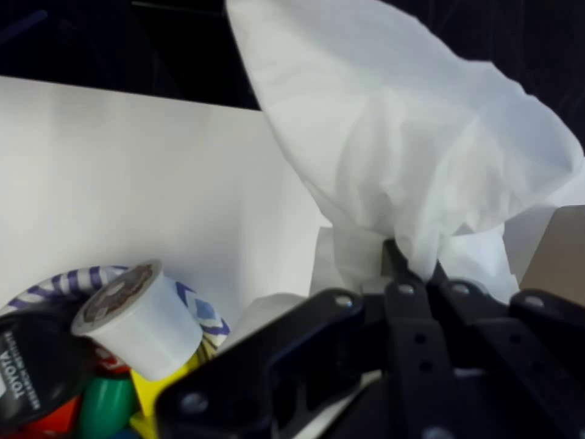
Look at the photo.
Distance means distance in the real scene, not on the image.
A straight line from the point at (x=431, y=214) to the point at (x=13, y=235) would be 25.0 cm long.
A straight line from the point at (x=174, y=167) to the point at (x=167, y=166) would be 0.5 cm long.
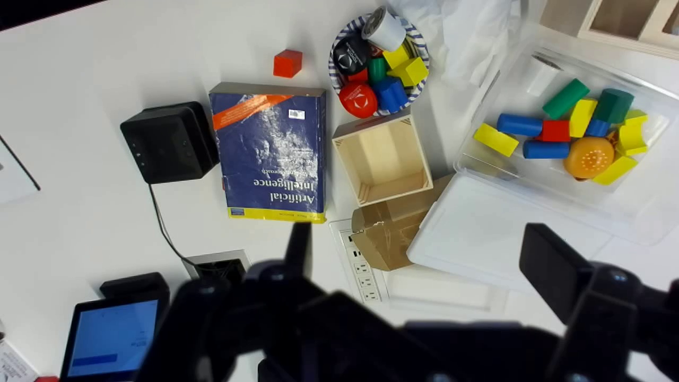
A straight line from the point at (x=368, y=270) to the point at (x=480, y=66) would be 42.9 cm long.
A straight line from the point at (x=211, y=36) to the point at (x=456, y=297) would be 66.7 cm long.
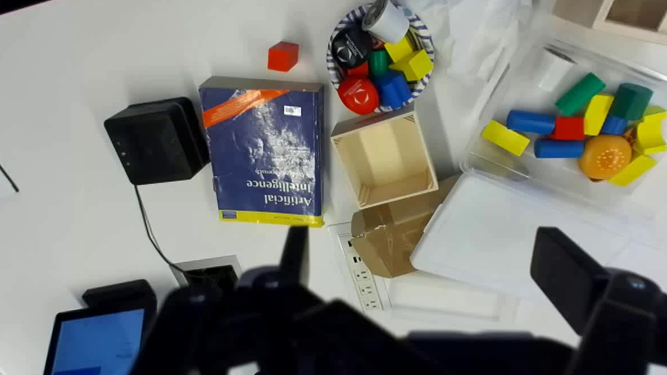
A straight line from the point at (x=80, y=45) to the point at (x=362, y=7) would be 44.6 cm long.
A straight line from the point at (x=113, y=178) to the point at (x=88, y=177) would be 4.9 cm long.
